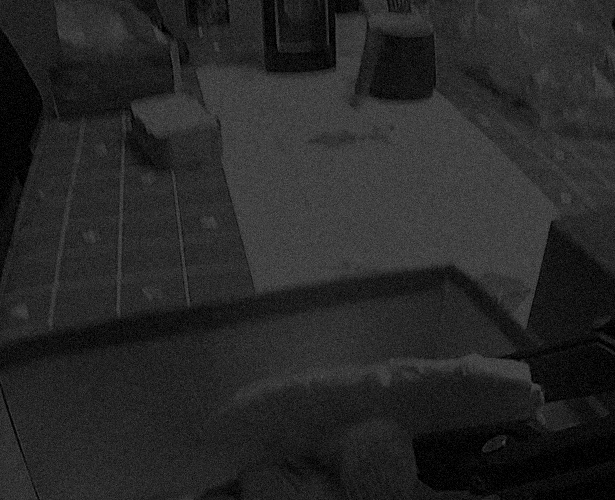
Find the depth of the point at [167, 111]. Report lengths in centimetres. About 68.5 cm
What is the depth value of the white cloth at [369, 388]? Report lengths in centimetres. About 20.1 cm
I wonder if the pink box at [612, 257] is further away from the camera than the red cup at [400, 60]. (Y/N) N
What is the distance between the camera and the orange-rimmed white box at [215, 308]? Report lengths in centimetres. About 27.8 cm
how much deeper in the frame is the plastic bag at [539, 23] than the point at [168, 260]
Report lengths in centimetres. About 23.1 cm
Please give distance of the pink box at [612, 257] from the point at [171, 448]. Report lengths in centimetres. About 24.1 cm
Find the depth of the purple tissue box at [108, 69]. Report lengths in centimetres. About 76.1 cm
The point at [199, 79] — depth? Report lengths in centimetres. About 89.4 cm
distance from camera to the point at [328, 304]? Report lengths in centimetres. About 29.8 cm
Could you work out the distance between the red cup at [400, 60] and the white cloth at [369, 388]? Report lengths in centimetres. About 65.9 cm
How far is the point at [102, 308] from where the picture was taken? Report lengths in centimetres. About 46.4 cm
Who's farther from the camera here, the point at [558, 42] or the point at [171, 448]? The point at [558, 42]
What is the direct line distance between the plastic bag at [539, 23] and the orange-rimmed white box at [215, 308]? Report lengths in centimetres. About 64.3 cm
